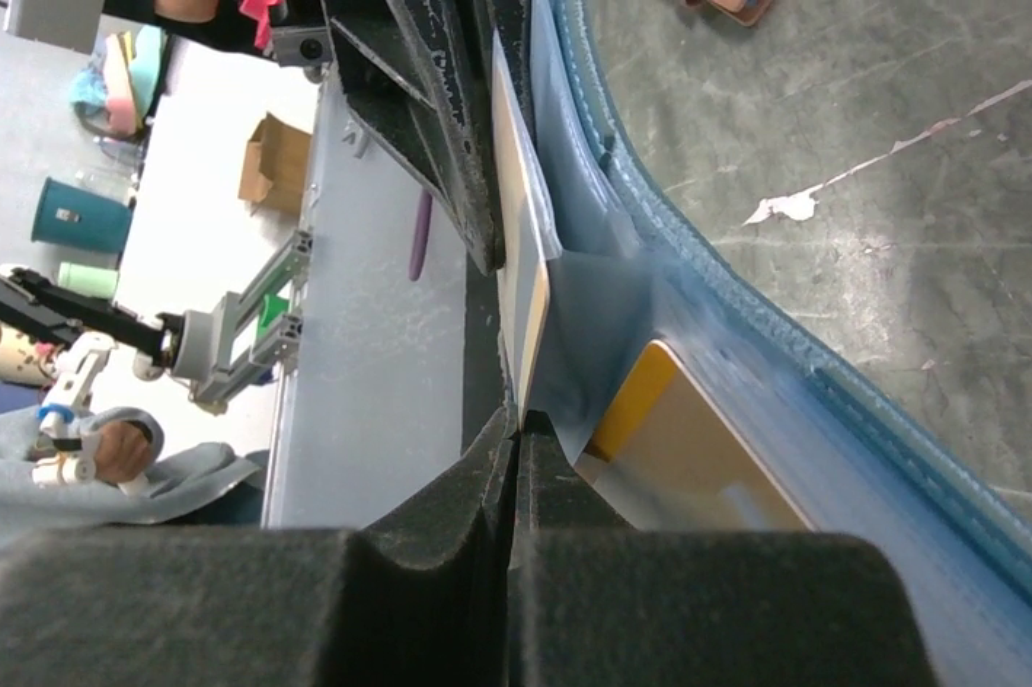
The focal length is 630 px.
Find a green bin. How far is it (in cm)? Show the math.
Position in the image: (82, 221)
Endpoints: (76, 248), (88, 193)
Size in pixels = sqrt((88 - 76)^2 + (248 - 193)^2) = 56 px
Physical size: about 20.9 cm
Distance from the camera = focal length * physical size / size in pixels = 630 * 20.9 / 56 = 235.1 cm
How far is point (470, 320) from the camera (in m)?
0.448
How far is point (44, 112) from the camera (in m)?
2.494
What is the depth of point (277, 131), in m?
2.551
